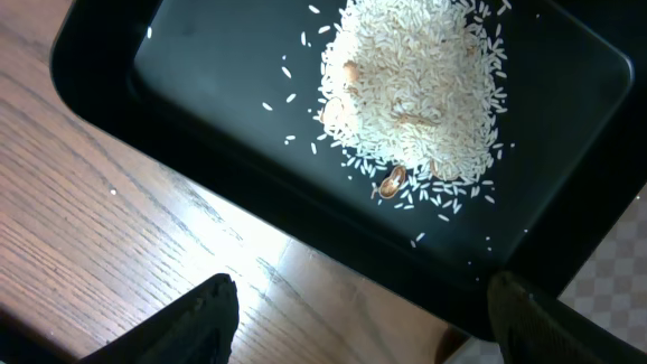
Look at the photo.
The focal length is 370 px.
<question>how should u move the fingers to reach the black tray at (610, 66) (side, height, depth)
[A] right 14.4 centimetres / down 3.1 centimetres / forward 14.0 centimetres
[B] left 14.4 centimetres / up 3.1 centimetres / forward 14.0 centimetres
[C] left 14.4 centimetres / down 3.1 centimetres / forward 14.0 centimetres
[D] right 14.4 centimetres / up 3.1 centimetres / forward 14.0 centimetres</question>
<answer>[D]</answer>
